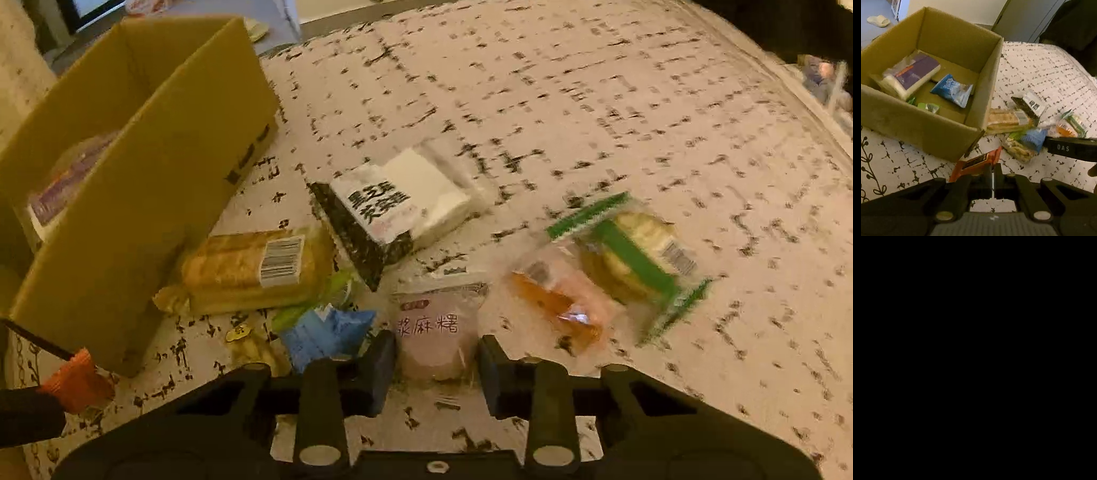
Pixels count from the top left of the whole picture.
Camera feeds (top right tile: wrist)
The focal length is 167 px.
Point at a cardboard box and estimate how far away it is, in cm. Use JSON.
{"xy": [915, 121], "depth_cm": 14.2}
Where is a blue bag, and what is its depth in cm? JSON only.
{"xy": [953, 90], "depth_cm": 24.1}
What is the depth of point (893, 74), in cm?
16.9
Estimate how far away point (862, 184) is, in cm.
14.6
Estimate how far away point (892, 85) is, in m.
0.166
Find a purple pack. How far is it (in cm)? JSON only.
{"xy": [912, 76], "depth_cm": 19.1}
